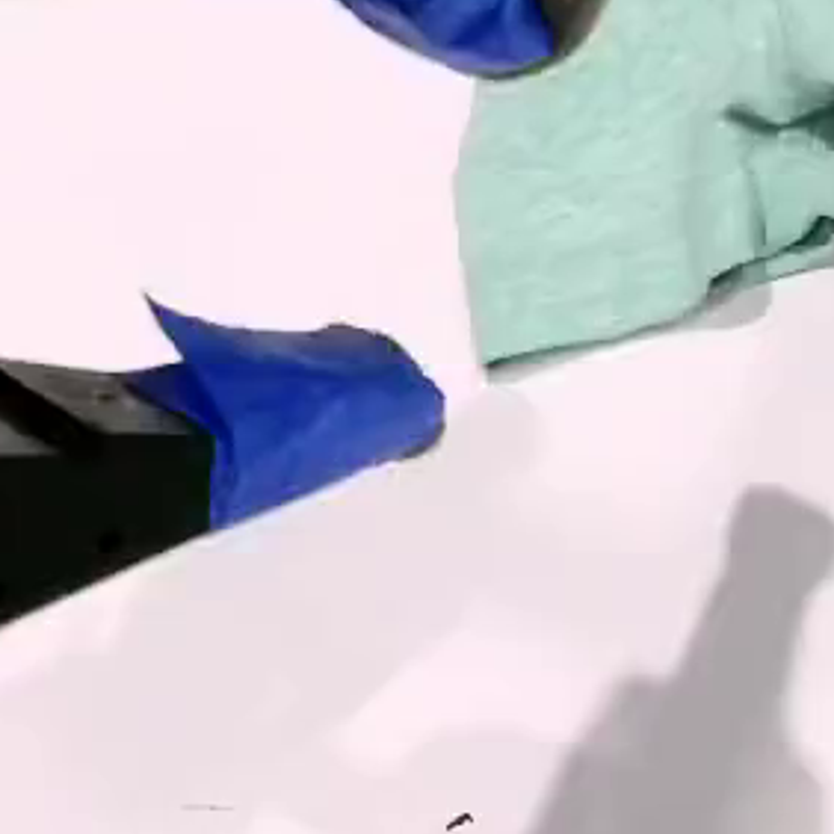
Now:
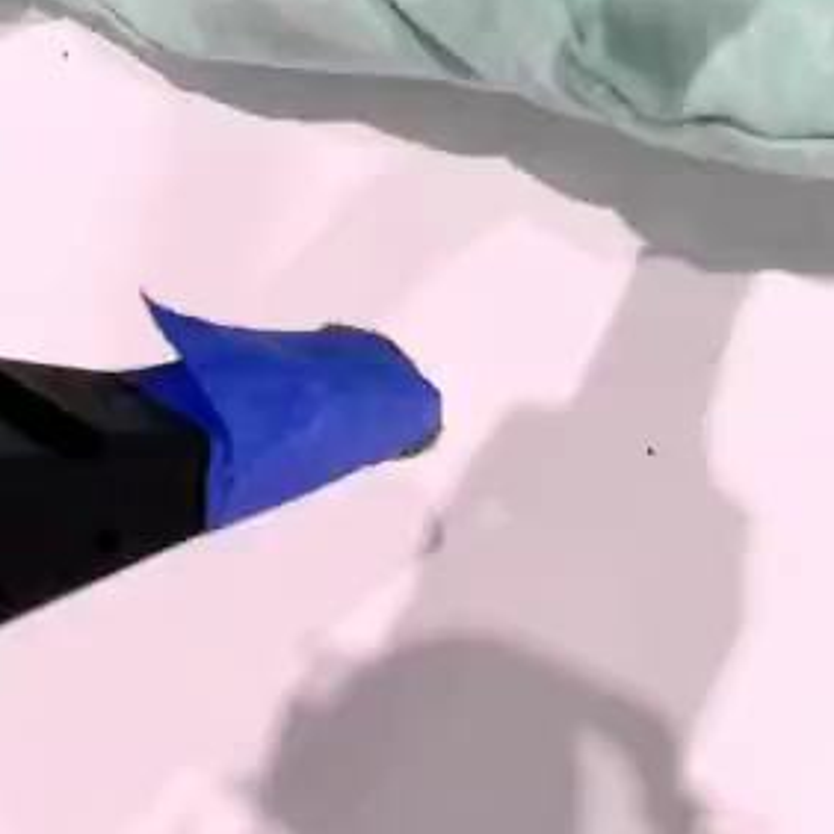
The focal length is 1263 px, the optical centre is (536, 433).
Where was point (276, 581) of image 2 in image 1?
out of view
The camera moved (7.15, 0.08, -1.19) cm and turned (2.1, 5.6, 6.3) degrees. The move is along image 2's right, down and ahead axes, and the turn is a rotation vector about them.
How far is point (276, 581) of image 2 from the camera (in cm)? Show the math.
Match in image 1: out of view, so can't triangulate
Estimated depth ~ 17.2 cm
